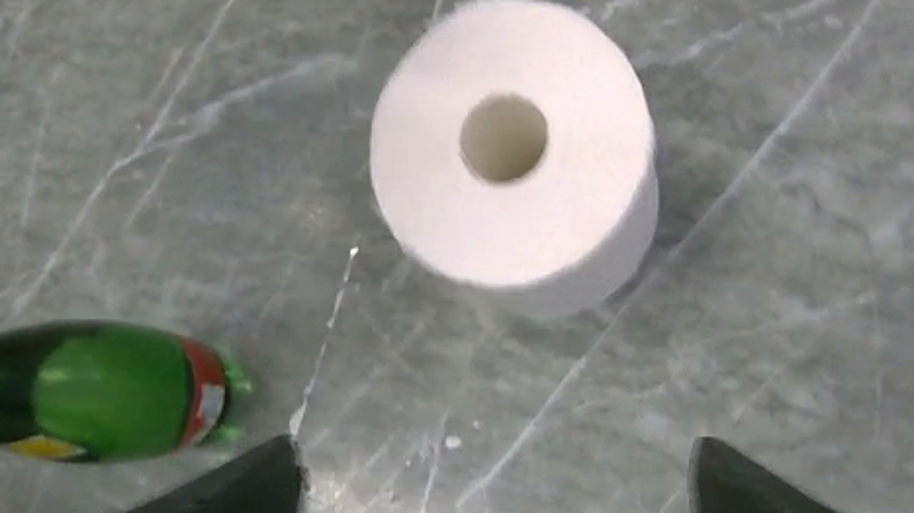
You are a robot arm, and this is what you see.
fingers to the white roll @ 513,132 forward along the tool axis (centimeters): 18
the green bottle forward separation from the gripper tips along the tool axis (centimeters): 11
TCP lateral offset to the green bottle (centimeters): 18 to the left
